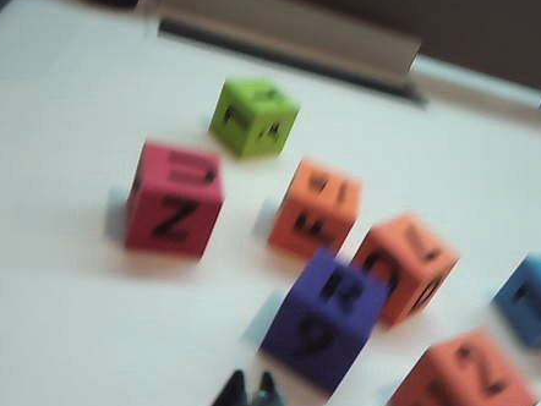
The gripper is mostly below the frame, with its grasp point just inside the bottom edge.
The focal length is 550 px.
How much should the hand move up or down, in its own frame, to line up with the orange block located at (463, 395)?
Shift 16.8 cm down.
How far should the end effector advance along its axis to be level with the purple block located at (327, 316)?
Approximately 16.2 cm.
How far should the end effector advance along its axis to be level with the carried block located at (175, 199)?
Approximately 22.3 cm.
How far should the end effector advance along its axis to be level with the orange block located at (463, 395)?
Approximately 13.8 cm.
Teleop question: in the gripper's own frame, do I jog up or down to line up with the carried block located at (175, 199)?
Move down.
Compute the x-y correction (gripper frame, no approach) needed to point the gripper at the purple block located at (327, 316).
The gripper should go 2.0 cm right and 13.7 cm down.
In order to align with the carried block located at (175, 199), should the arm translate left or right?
It's left for the carried block located at (175, 199).
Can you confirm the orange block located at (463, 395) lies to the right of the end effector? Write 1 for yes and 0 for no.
1
